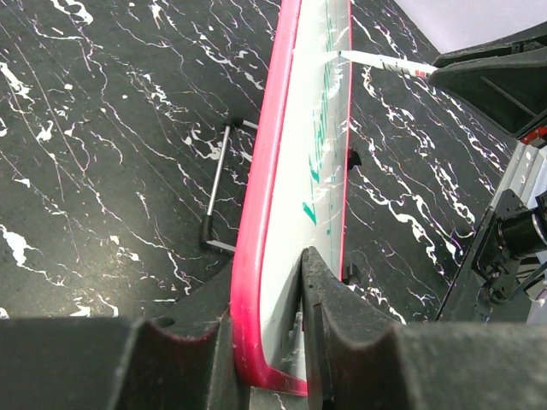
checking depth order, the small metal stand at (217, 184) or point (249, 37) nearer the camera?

small metal stand at (217, 184)

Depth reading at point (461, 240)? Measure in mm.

511

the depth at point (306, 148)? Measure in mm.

133

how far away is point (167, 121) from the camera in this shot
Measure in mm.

373

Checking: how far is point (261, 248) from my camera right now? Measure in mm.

87

